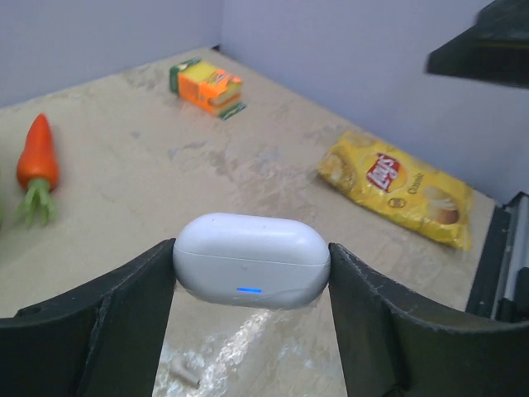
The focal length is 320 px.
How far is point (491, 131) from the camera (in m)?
0.553
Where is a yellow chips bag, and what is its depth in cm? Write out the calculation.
Position in the image: (384, 179)
Opposite edges: (329, 151), (468, 222)
Apparent span = √((468 - 329)² + (222 - 151)²) = 156 px
Actual span ≈ 23.2 cm
Depth = focal length × actual span / apparent span = 320 × 23.2 / 156 = 47.6 cm
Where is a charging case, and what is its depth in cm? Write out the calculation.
Position in the image: (235, 260)
Opposite edges: (173, 253), (329, 269)
Apparent span = √((329 - 173)² + (269 - 253)²) = 157 px
Actual span ≈ 6.3 cm
Depth = focal length × actual span / apparent span = 320 × 6.3 / 157 = 12.8 cm
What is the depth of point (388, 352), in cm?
7.6
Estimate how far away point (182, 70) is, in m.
0.575
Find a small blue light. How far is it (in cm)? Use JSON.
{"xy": [241, 289], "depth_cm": 12.9}
